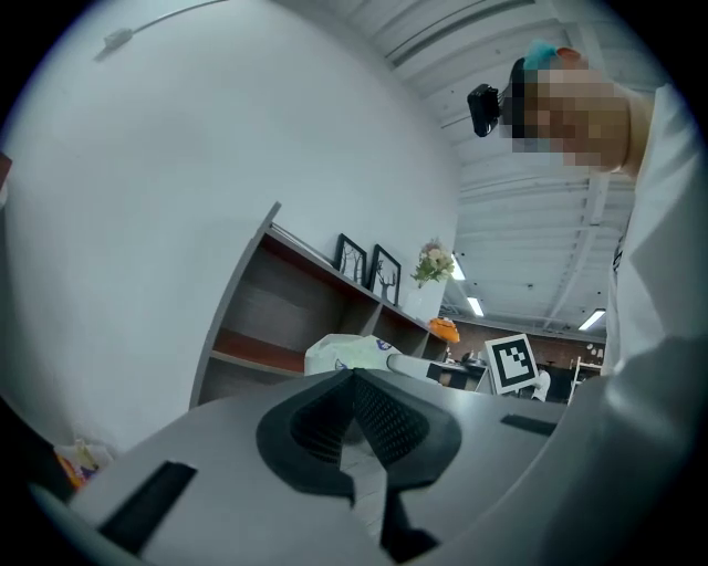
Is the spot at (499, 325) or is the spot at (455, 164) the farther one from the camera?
the spot at (499, 325)
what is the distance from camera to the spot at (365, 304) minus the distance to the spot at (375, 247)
-12.3 cm
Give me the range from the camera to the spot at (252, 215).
34.3 cm
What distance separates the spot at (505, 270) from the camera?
218.4 cm
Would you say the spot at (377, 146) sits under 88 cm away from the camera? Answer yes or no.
yes
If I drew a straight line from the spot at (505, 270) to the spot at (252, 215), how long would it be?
326.2 cm
